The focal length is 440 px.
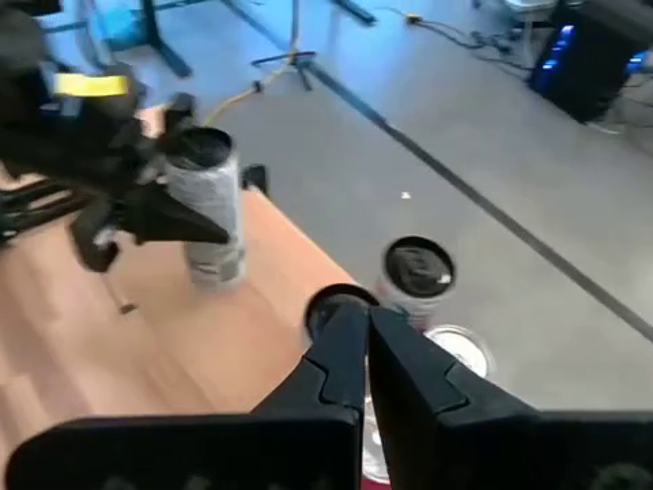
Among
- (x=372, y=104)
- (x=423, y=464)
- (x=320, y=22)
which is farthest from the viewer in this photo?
(x=320, y=22)

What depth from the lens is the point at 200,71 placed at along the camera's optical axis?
2.430m

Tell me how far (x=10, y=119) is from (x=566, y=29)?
2.808 m

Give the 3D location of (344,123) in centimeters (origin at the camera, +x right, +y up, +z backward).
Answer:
(9.8, 63.4, -229.7)

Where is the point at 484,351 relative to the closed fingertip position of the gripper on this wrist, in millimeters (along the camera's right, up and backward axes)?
(103, -59, -210)

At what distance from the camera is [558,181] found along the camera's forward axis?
7.107ft

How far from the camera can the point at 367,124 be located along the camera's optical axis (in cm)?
230.8

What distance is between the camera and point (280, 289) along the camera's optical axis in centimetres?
47.5

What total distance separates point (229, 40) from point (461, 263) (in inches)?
76.45

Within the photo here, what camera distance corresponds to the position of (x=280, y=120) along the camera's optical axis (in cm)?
226.4

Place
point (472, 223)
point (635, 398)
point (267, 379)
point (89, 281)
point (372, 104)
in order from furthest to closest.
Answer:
point (372, 104) → point (472, 223) → point (635, 398) → point (89, 281) → point (267, 379)

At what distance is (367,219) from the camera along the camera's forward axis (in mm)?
1896

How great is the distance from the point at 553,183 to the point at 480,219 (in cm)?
51.7

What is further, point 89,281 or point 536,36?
point 536,36

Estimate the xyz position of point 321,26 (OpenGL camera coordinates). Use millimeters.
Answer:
(-30, 1443, -2906)

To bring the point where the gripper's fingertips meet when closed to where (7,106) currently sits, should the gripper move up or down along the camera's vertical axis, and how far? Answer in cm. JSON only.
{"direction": "up", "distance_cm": 11.6}

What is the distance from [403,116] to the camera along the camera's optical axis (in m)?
2.381

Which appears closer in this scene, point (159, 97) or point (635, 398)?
point (635, 398)

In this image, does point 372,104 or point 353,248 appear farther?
point 372,104

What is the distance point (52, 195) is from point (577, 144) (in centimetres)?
250.0

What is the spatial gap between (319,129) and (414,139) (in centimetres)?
49.1

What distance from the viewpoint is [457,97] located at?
255.1 centimetres

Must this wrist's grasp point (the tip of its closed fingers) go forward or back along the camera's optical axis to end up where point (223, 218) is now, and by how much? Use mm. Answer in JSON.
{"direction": "forward", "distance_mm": 261}

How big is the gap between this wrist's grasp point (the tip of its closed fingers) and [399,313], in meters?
0.215

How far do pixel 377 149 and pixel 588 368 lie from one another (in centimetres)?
130.9

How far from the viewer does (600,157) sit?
232.7cm

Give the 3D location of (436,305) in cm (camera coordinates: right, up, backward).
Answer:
(7.8, -4.3, -31.3)
